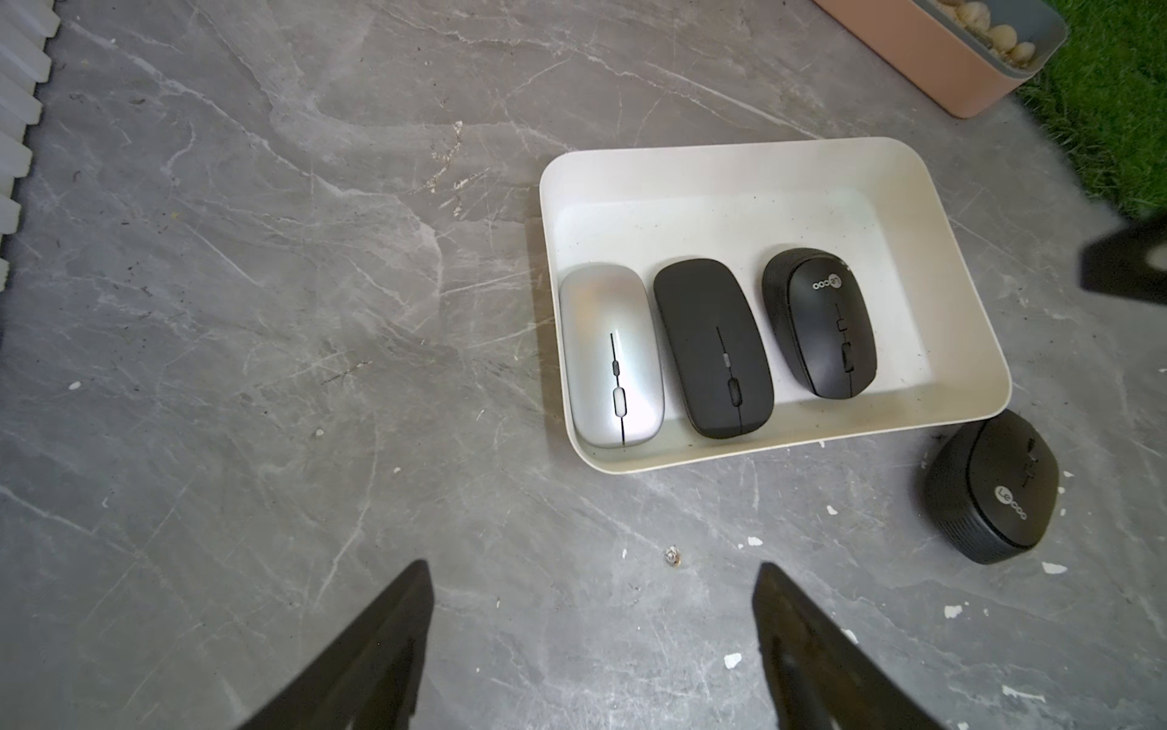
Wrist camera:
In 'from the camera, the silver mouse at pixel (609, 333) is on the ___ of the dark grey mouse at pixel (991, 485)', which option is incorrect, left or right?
right
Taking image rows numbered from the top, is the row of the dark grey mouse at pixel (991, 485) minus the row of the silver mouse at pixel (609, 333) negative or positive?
positive
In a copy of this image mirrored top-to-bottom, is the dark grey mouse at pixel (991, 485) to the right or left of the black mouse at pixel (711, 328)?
right
